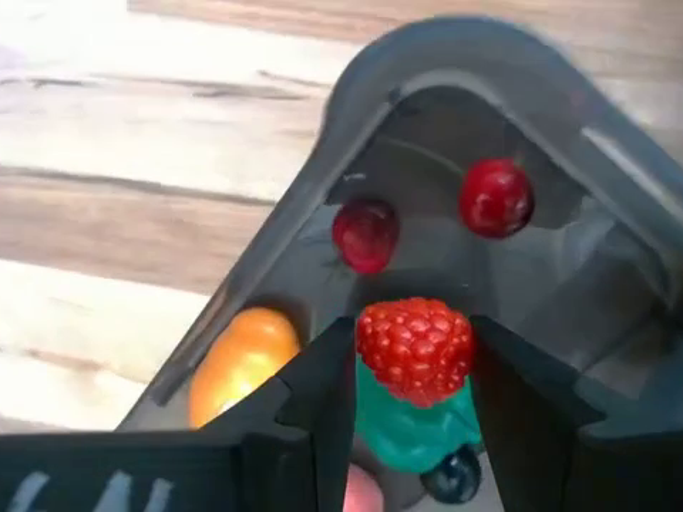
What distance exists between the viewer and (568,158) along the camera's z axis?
14.4cm

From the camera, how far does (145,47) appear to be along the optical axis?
6.03 inches

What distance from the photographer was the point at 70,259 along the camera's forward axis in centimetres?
18.9

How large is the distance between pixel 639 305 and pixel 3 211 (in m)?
0.24

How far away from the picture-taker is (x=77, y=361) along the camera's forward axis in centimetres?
21.5

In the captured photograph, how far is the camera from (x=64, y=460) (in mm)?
37

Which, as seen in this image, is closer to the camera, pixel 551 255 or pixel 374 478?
pixel 551 255

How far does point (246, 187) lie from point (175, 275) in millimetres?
48

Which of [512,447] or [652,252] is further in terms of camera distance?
[652,252]

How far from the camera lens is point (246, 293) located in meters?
0.18

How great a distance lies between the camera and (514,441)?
0.246 ft

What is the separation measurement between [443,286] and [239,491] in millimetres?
138

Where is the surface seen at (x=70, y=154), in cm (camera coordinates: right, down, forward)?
(-9.7, -3.7, 17.2)

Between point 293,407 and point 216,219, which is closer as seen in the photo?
point 293,407

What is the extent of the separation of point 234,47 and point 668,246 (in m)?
0.16

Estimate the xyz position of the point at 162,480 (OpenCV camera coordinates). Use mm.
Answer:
(-14, 18, 37)

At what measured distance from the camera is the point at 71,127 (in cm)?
16.7

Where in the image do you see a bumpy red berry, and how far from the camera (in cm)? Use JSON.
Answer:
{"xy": [414, 346], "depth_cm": 9.5}

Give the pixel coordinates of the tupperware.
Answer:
(650,185)
